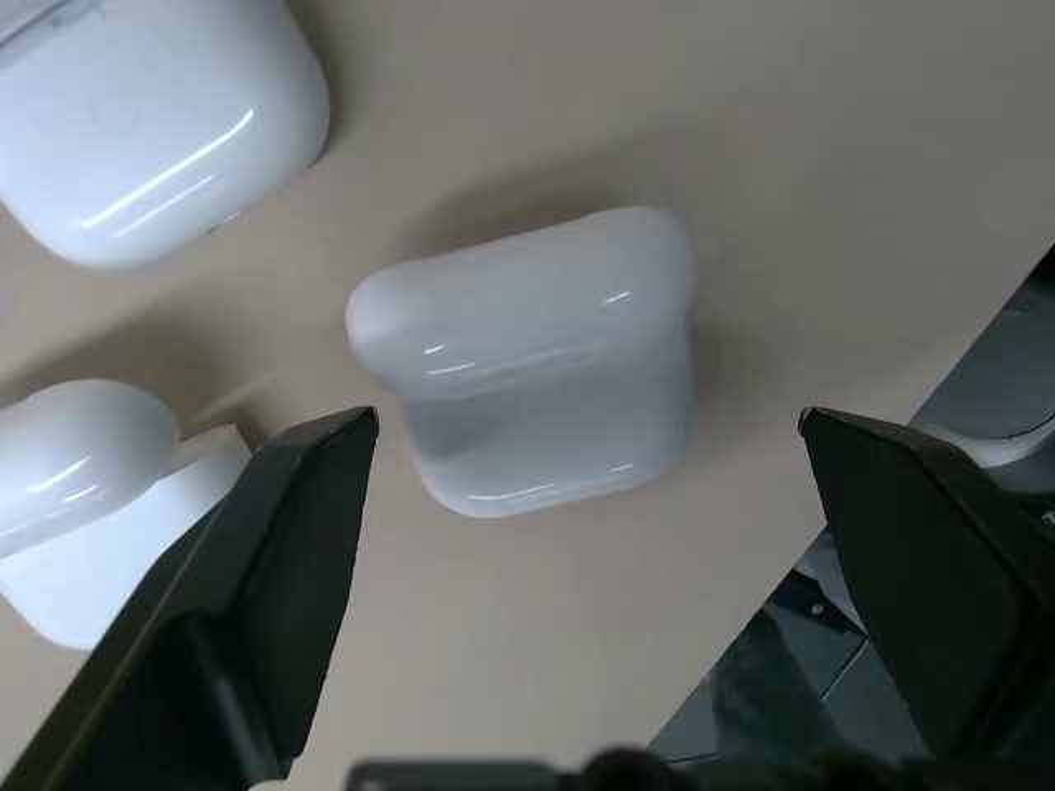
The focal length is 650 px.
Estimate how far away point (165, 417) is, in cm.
10.1
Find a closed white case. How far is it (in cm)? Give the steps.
Pixel: (528, 379)
Opposite edges: (398, 406), (687, 331)
Size in pixels = sqrt((687 - 398)^2 + (406 - 331)^2) = 299 px
Physical size: about 4.8 cm
Distance = focal length * physical size / size in pixels = 650 * 4.8 / 299 = 10.4 cm
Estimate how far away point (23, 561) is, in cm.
10.1
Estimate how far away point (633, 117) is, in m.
0.104
